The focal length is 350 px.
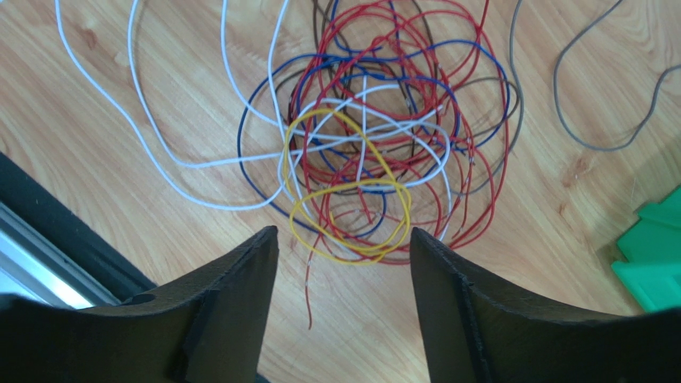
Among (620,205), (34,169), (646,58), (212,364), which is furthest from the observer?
(620,205)

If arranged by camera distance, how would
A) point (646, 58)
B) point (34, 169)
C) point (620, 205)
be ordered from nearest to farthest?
point (34, 169)
point (646, 58)
point (620, 205)

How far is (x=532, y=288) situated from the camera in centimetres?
27.8

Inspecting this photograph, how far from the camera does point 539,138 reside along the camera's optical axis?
25.4 centimetres

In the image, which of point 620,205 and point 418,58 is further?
point 620,205

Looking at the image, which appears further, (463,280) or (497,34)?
(497,34)

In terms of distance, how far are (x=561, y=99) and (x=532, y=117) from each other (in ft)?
0.084

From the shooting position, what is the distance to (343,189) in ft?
0.762

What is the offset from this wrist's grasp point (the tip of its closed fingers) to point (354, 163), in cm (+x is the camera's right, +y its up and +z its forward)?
(0.7, 4.0, 8.2)

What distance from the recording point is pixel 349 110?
0.230 m

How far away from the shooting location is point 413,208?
0.251m

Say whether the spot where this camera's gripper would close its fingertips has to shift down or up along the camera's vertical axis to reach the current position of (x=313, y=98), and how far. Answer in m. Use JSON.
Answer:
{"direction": "up", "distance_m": 0.082}

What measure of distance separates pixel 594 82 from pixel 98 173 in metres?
0.349

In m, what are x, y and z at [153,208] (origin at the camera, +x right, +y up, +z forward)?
(-0.126, -0.009, 0.226)

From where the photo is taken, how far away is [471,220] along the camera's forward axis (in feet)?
0.849

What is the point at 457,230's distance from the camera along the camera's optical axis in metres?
0.259

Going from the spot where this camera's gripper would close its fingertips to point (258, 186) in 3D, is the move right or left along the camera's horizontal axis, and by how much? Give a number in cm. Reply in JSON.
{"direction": "left", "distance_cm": 5.7}

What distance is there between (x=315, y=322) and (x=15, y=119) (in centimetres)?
23.1

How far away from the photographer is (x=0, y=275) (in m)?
0.217

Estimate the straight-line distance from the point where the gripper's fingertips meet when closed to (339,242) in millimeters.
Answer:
93

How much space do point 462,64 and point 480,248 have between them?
135 mm

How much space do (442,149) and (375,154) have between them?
5.8cm

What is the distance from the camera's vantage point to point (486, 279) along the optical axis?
90 mm

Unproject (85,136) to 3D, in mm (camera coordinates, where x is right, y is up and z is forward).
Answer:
(-161, 36, 212)

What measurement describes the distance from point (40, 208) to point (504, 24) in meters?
0.330

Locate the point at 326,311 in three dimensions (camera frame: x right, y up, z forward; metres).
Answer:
(-0.014, -0.087, 0.257)

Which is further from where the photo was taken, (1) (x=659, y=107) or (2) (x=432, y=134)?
(1) (x=659, y=107)
